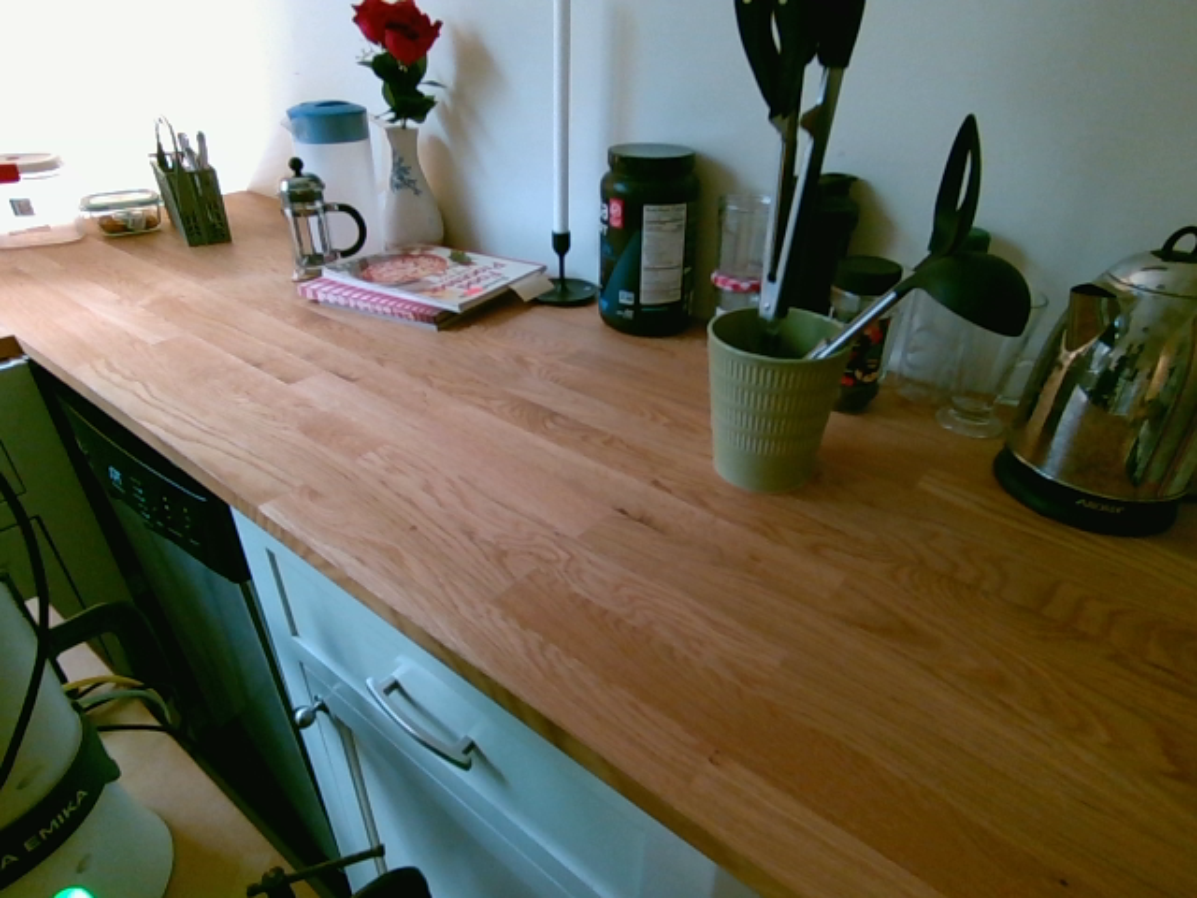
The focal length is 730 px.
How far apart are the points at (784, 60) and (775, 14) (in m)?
0.033
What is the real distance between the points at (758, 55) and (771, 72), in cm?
1.5
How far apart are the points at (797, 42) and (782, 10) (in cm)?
2.7
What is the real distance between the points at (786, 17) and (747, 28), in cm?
3.3
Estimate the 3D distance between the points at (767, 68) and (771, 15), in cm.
3.8
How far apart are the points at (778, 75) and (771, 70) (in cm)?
0.7
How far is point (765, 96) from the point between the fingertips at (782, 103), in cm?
1.7
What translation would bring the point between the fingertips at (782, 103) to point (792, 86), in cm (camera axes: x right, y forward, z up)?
0.2, -2.2, 0.2
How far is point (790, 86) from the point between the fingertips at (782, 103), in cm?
2.4
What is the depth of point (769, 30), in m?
0.523
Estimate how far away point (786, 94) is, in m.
0.550
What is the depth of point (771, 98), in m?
0.560
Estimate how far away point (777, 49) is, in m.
0.527
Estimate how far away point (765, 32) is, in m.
0.522
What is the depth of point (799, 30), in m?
0.515
